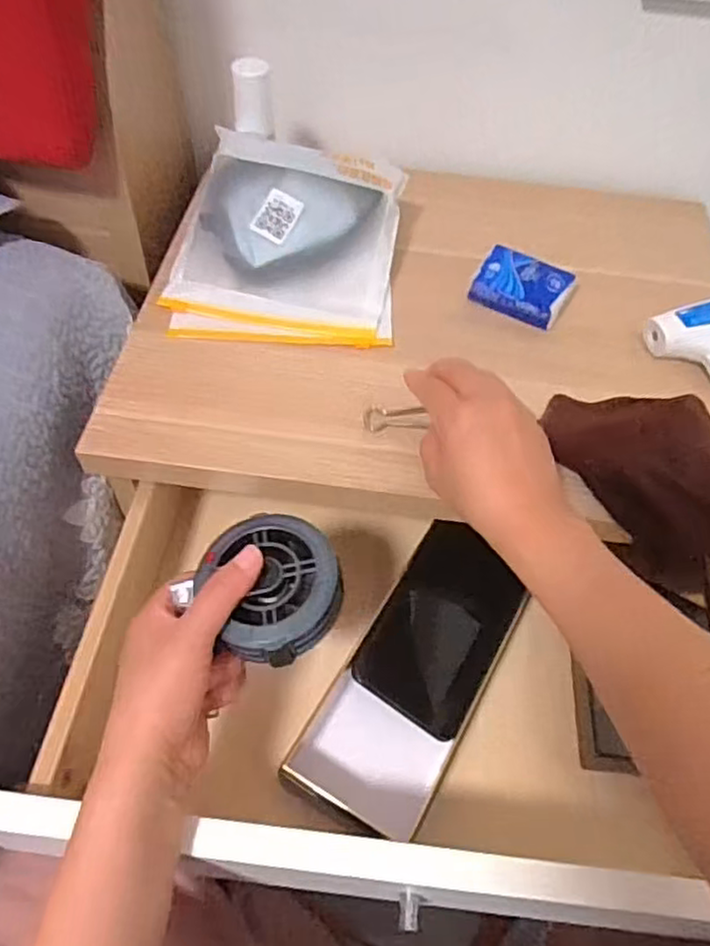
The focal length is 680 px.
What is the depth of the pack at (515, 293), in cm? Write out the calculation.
Edges: (477, 270), (564, 306)
True size ≈ 7.9 cm
Size in pixels = sqrt((564 - 477)^2 + (306 - 270)^2) = 94 px
Depth = focal length * true size / size in pixels = 680 * 7.9 / 94 = 57.1 cm
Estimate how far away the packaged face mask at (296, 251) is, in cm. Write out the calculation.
Edges: (158, 297), (391, 296)
True size ≈ 19.0 cm
Size in pixels = sqrt((391 - 158)^2 + (297 - 296)^2) = 233 px
Depth = focal length * true size / size in pixels = 680 * 19.0 / 233 = 55.5 cm
